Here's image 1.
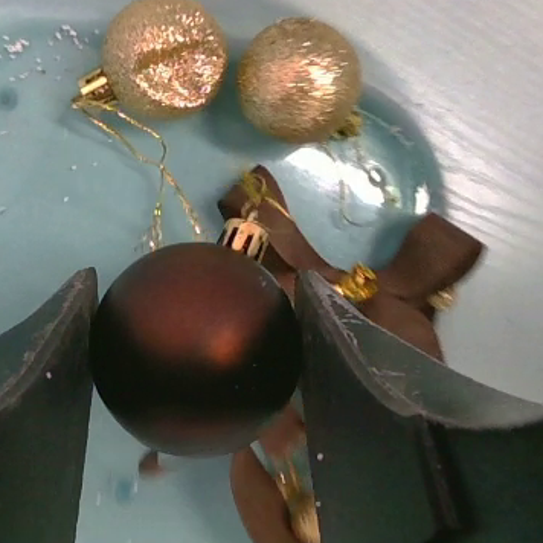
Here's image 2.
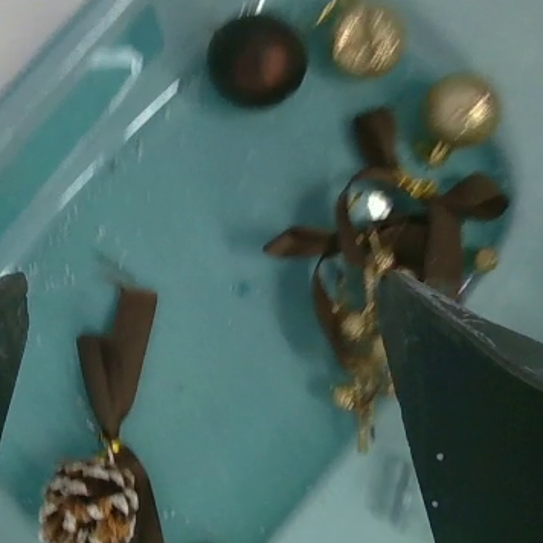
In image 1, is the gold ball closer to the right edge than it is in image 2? No
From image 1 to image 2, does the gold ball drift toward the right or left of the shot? Right
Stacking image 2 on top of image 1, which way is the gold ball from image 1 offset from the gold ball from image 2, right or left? Left
